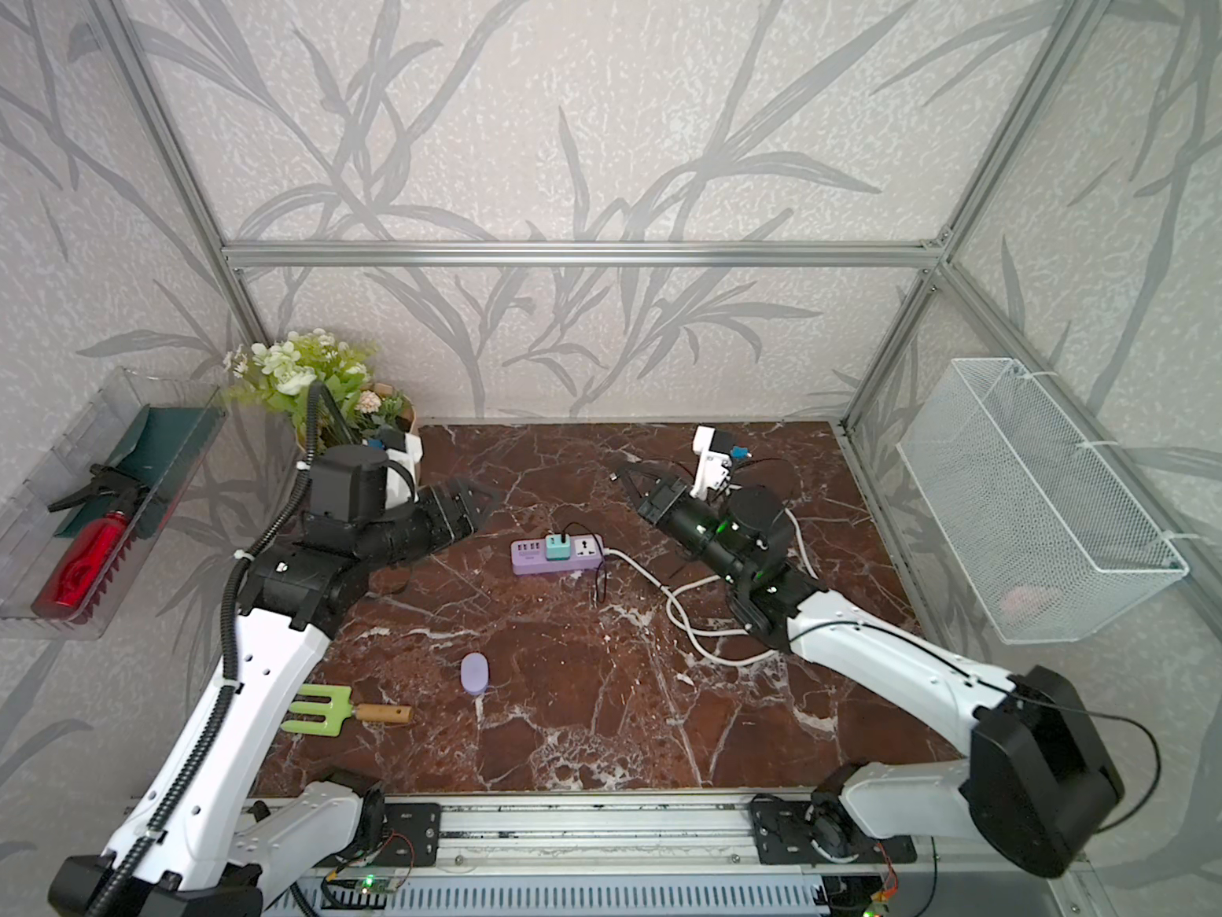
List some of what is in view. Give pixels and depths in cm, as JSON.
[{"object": "red spray bottle", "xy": [91, 567], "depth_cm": 60.0}, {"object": "white wire mesh basket", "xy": [1063, 552], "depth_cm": 62.1}, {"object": "green garden fork wooden handle", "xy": [364, 712], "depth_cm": 83.5}]
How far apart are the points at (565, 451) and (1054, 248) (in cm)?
80.7
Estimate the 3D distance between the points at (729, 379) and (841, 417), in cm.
27.8
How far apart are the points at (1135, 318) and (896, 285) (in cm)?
39.0
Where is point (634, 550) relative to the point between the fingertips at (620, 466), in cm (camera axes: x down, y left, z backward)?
14.7, -6.0, -27.8
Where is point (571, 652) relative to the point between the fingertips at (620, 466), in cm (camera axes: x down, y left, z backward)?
29.1, 5.8, -16.0
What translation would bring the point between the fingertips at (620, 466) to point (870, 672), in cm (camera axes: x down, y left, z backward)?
18.9, -19.8, 23.2
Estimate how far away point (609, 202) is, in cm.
92.0
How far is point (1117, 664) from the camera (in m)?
0.696
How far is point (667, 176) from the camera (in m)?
0.890
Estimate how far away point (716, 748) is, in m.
0.821
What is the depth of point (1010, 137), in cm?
81.0
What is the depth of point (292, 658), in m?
0.447
